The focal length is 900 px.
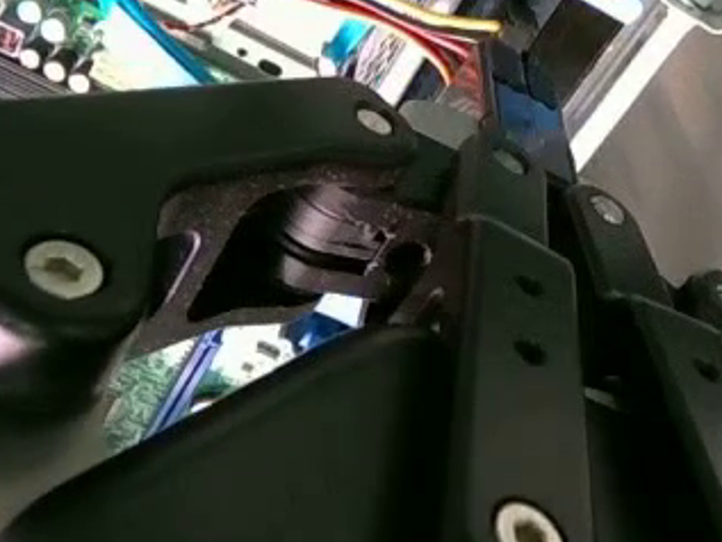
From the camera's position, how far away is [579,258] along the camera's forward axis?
0.385 ft

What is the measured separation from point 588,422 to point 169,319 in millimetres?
46

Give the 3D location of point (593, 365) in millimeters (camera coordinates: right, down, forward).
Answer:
(28, 11, 108)

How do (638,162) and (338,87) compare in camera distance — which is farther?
(638,162)

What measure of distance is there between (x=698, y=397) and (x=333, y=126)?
52 millimetres

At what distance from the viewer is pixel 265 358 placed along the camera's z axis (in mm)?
415

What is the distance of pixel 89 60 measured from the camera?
1.074 ft

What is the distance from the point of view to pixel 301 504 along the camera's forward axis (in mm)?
71

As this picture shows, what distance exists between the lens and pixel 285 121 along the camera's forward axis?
0.345ft

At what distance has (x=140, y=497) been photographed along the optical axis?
6.6cm

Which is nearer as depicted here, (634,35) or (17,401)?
(17,401)

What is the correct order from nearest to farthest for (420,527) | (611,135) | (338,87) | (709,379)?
(420,527), (709,379), (338,87), (611,135)

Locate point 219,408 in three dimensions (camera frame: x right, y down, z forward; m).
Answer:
(-0.011, 0.011, 0.076)

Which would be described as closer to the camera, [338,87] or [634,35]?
[338,87]

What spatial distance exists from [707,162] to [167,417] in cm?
28.3

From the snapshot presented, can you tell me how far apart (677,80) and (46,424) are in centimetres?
26.0

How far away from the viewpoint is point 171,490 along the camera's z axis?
0.221 ft

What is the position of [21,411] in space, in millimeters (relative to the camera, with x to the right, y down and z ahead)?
(-26, 11, 75)

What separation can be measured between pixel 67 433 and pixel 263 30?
27.2 cm

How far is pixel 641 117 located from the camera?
0.30 meters

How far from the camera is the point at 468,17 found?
0.17 m

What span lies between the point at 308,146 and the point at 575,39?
8.4cm

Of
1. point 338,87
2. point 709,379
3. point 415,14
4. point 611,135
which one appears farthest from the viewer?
point 611,135
